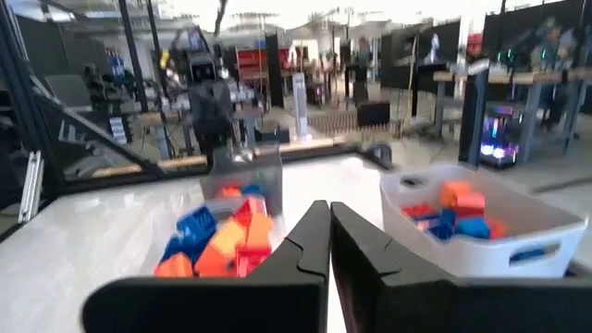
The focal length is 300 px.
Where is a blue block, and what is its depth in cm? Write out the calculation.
Position in the image: (472, 227)
Edge pixels: (456, 228), (488, 228)
Apparent span = 488 - 456 = 32 px
Real span ≈ 3.4 cm
Depth = focal length * real span / apparent span = 300 * 3.4 / 32 = 31.9 cm
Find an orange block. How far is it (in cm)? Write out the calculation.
Position in the image: (176, 267)
Edge pixels: (159, 265), (191, 265)
Apparent span = 191 - 159 = 32 px
Real span ≈ 3.0 cm
Depth = focal length * real span / apparent span = 300 * 3.0 / 32 = 28.1 cm
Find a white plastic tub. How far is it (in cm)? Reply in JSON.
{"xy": [537, 217], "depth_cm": 33.7}
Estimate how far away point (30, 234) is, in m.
0.512
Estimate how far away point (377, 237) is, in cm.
7.5
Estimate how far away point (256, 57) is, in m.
3.954
